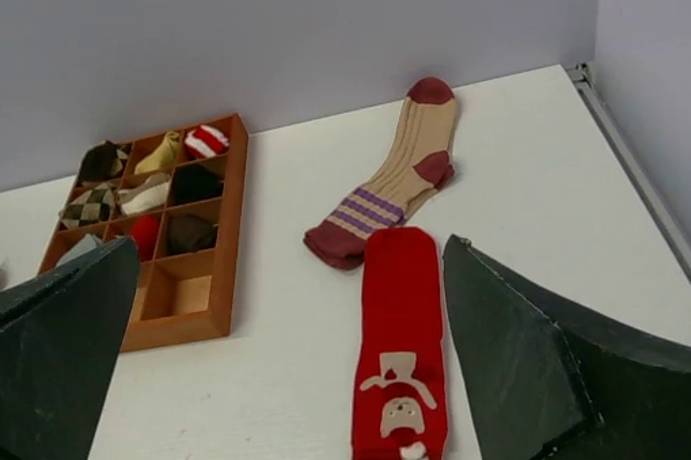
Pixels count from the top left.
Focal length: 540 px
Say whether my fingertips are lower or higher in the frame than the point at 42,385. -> higher
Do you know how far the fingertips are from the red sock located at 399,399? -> 39.2 cm
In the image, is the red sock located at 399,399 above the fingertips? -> no
